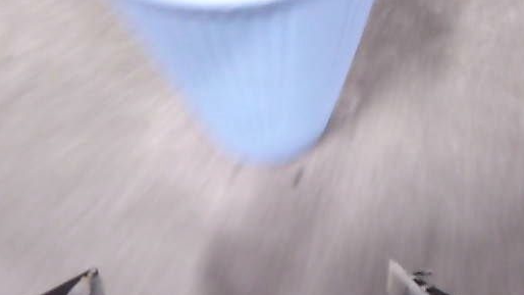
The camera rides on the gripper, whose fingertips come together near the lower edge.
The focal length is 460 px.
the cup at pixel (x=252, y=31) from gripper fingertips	7.1 cm
